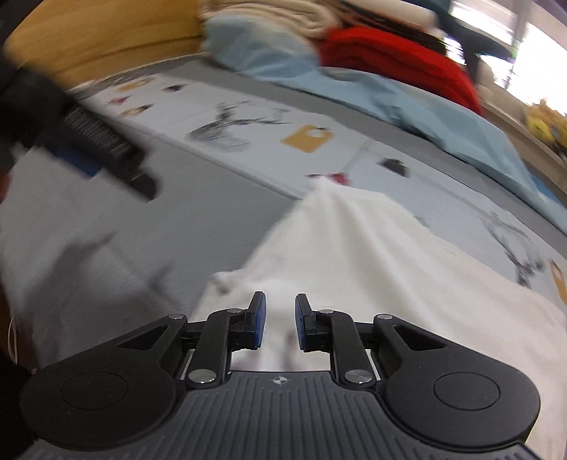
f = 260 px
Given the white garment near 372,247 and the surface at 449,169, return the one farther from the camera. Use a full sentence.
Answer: In terms of distance to the camera, between the white garment near 372,247 and the surface at 449,169 the larger belongs to the surface at 449,169.
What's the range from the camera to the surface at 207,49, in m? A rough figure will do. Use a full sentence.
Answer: The estimated depth of the surface at 207,49 from the camera is 0.81 m.
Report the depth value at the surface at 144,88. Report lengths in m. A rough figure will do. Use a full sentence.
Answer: Looking through the camera, the surface at 144,88 is about 0.63 m away.
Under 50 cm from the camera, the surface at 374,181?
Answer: yep
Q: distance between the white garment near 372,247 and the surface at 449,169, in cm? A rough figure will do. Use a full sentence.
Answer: The white garment near 372,247 and the surface at 449,169 sit about 43 cm from each other.
